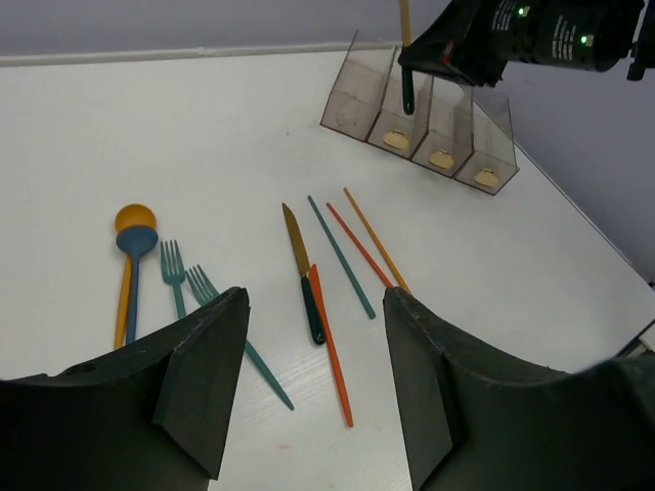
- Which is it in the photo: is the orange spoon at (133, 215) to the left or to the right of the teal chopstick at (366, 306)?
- left
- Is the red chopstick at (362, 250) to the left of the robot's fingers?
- no
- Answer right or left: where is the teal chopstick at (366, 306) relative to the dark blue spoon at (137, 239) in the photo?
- right
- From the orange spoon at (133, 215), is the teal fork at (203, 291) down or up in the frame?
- down
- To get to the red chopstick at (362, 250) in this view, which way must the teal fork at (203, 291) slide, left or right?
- right
